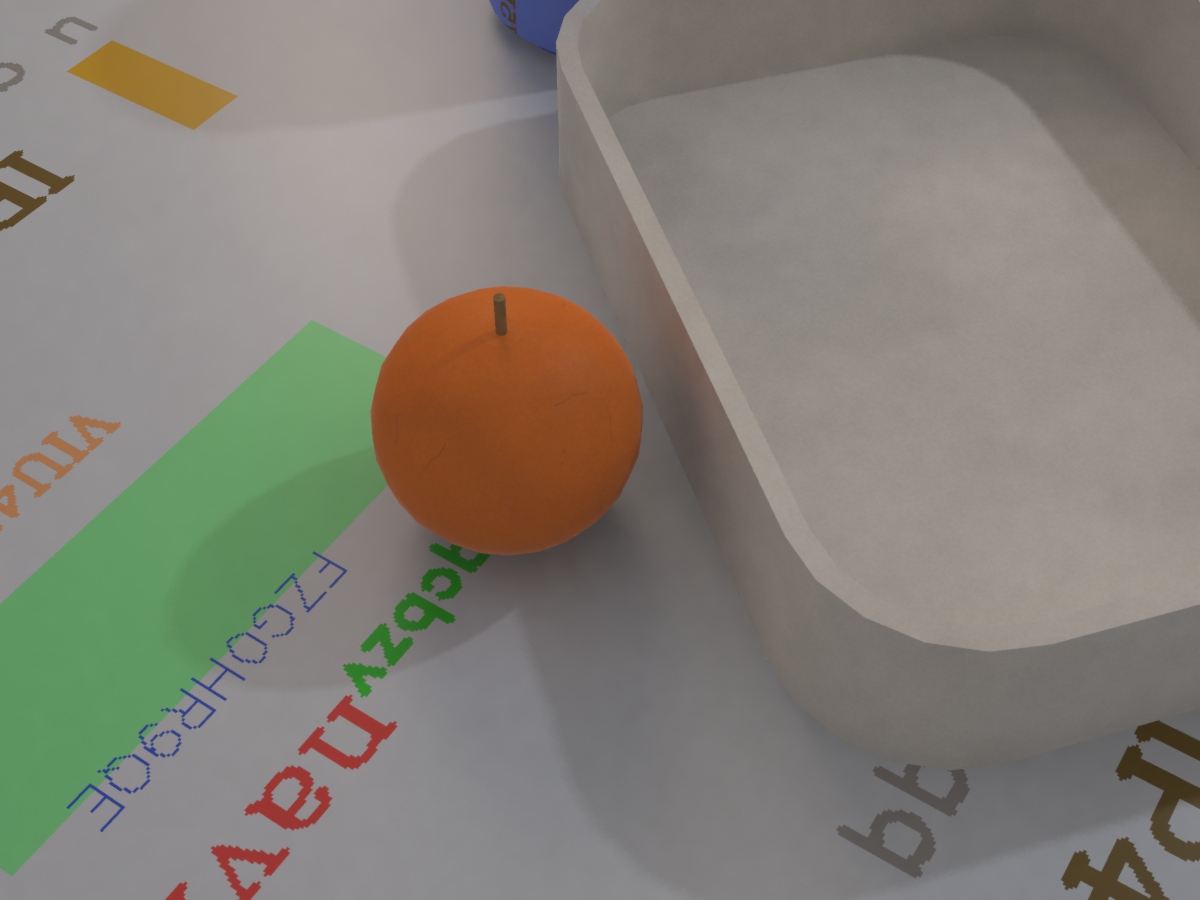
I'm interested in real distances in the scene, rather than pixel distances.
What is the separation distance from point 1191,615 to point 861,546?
0.081 metres

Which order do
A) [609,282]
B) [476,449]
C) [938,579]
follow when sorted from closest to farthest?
[476,449], [938,579], [609,282]

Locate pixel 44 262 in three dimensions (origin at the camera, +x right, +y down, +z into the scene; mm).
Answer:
(-153, -52, 440)

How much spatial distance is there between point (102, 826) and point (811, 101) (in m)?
0.290

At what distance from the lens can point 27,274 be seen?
0.436m

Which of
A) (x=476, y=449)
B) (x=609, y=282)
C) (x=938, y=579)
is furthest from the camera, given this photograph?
(x=609, y=282)

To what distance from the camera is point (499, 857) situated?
1.063 ft

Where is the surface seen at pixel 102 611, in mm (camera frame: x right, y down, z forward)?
(-113, 37, 363)

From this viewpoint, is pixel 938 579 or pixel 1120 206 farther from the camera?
pixel 1120 206

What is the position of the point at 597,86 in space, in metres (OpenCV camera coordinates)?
(-0.001, -0.105, 0.462)

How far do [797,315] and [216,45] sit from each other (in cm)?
21.3

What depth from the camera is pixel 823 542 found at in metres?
0.372

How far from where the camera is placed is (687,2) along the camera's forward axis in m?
0.460

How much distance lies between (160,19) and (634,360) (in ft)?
0.702

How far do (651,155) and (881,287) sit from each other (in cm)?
8.2

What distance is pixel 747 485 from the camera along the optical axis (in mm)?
339

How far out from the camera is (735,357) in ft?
1.349

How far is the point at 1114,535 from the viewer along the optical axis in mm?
373

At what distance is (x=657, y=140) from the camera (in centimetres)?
46.9

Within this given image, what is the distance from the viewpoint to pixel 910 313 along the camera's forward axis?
1.384 feet

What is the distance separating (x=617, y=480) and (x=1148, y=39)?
234 mm

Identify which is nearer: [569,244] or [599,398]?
[599,398]
